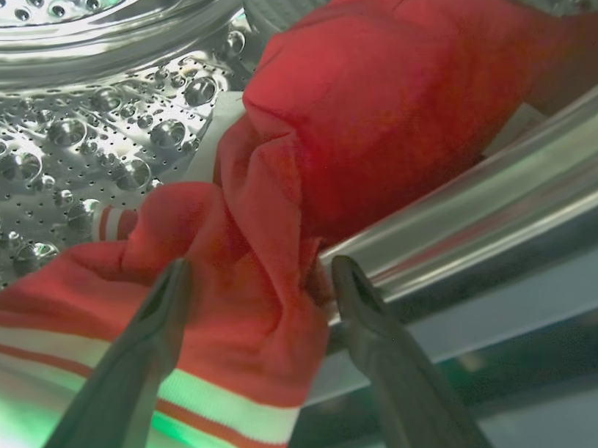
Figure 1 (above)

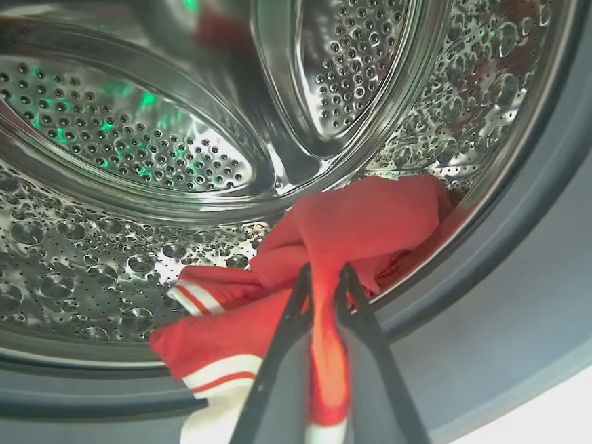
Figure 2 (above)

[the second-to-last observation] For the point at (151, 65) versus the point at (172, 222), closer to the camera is the point at (172, 222).
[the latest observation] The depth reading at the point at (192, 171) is 41.1 centimeters.
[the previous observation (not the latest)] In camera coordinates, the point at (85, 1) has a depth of 23.2 centimeters.
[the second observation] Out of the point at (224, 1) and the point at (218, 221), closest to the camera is the point at (224, 1).
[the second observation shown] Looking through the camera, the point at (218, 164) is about 41.2 centimeters away.
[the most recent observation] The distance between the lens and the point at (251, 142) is 40.1 centimeters.
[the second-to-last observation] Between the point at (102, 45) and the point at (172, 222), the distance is 19.5 centimeters.
